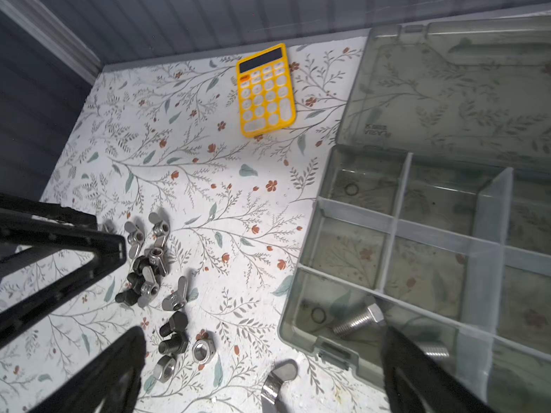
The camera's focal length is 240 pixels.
Which direction, left or right as seen in the image, should the yellow calculator at (264,80) be nudged to get it closer to the black screw at (175,345)?
left

If my eyes are on the yellow calculator at (264,80) and I'm where the camera is, should I glance right or left to spot the black screw at (175,345)?
left

Which side border of the image, left or right, has more space between it and the silver nut at (164,370)?
right

